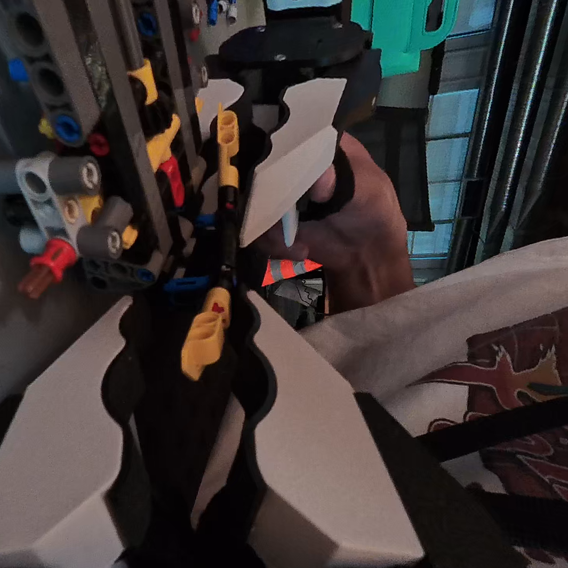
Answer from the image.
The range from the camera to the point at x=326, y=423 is 87 mm.
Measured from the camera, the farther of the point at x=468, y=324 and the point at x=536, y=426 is the point at x=468, y=324.
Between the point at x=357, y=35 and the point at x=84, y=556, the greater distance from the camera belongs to the point at x=357, y=35.
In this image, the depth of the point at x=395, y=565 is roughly 62 mm.
